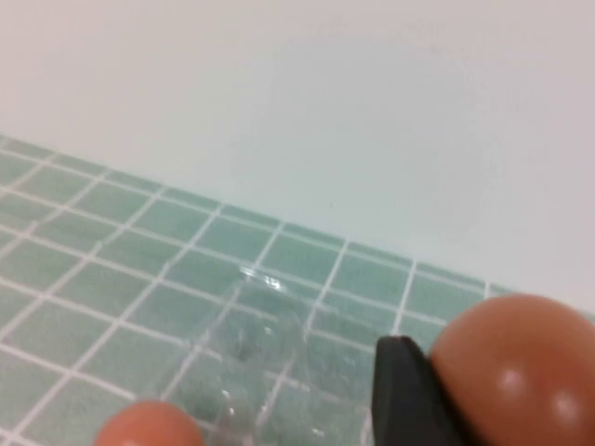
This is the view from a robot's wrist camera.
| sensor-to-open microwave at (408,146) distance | not in this picture |
